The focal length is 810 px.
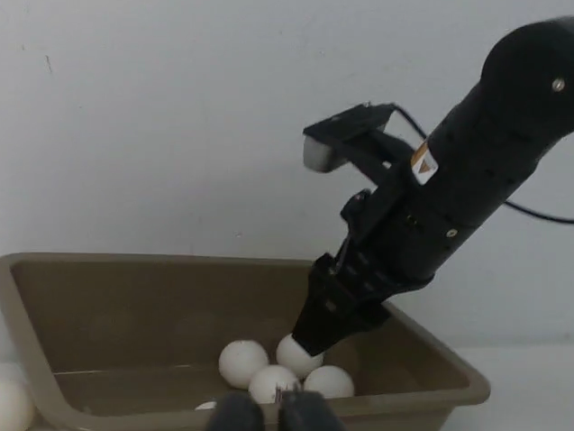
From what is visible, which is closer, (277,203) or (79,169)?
(79,169)

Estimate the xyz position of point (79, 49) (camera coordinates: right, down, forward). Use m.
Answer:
(-0.143, -0.115, 0.562)

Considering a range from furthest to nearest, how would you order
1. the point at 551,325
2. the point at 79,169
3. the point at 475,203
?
the point at 551,325, the point at 79,169, the point at 475,203

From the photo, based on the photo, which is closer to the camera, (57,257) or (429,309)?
(57,257)

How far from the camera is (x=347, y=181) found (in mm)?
700

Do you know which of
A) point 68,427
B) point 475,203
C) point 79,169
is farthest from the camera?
point 79,169

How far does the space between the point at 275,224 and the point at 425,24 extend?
20.3 cm

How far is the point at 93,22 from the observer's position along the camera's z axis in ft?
1.836

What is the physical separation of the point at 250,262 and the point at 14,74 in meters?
0.237

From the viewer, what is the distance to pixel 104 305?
0.622 metres

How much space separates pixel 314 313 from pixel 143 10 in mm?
241

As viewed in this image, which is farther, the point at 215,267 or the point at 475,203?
the point at 215,267

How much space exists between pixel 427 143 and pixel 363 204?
0.181 ft

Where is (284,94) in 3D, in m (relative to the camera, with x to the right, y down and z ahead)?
(-0.002, -0.095, 0.641)

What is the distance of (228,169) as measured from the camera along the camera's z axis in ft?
2.124

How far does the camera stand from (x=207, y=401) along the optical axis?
0.637 metres

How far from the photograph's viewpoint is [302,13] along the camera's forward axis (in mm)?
621

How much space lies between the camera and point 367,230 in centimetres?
50.6

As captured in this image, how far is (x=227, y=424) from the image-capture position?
10.1 centimetres

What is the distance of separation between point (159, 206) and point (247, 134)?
9.0 centimetres

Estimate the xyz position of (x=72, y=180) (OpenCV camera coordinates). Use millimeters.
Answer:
(-159, -26, 598)

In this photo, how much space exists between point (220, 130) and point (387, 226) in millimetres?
186

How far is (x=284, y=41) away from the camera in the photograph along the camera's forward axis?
62.4cm
